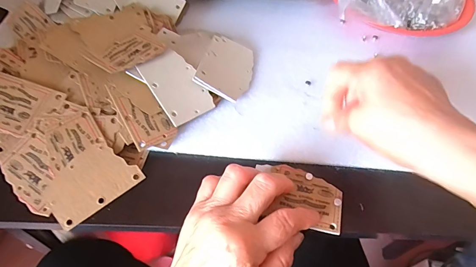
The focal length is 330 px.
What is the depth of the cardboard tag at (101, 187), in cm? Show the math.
Endpoints: (57, 221), (138, 166)
Actual span ≈ 8.9 cm
Span in pixels = √((138 - 57)² + (221 - 166)²) = 98 px
Distance = focal length × actual span / span in pixels = 330 × 8.9 / 98 = 30.0 cm
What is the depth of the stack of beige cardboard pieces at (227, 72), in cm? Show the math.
Endpoints: (200, 60), (249, 86)
Actual span ≈ 6.4 cm
Span in pixels = √((249 - 200)² + (86 - 60)²) = 55 px
Distance = focal length × actual span / span in pixels = 330 × 6.4 / 55 = 38.4 cm
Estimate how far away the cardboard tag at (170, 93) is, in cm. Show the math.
Endpoints: (157, 56), (196, 117)
Actual span ≈ 7.5 cm
Span in pixels = √((196 - 157)² + (117 - 56)²) = 72 px
Distance = focal length × actual span / span in pixels = 330 × 7.5 / 72 = 34.4 cm
